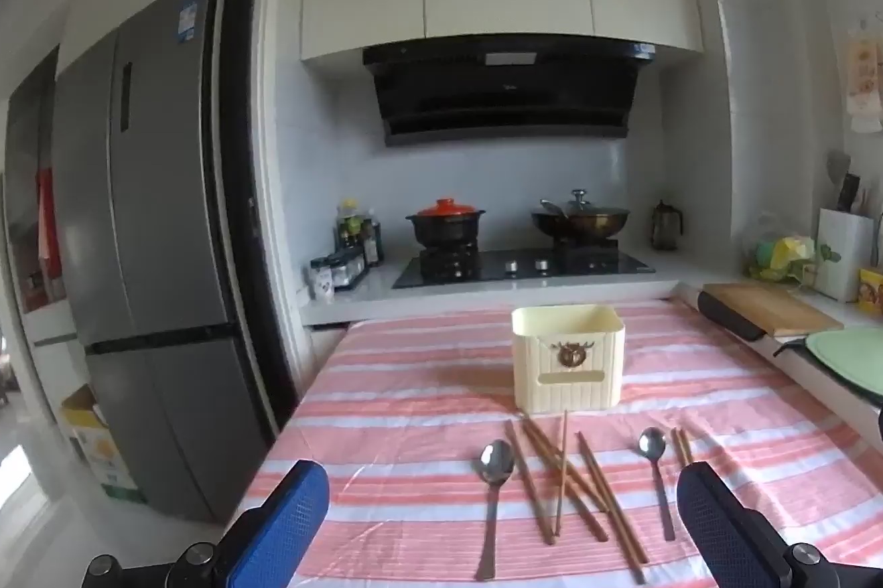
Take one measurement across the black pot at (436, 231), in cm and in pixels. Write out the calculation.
Physical size ≈ 19.2 cm
Opposite edges: (414, 232), (478, 228)
Size in pixels = √((478 − 414)² + (232 − 228)²) = 64 px
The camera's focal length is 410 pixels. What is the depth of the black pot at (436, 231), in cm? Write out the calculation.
Depth = focal length × physical size / size in pixels = 410 × 19.2 / 64 = 123.0 cm
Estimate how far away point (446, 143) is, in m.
1.373
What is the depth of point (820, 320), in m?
0.674
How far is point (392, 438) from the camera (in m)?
0.550
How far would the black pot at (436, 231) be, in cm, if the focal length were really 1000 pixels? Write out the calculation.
Depth = focal length × physical size / size in pixels = 1000 × 19.2 / 64 = 300.0 cm
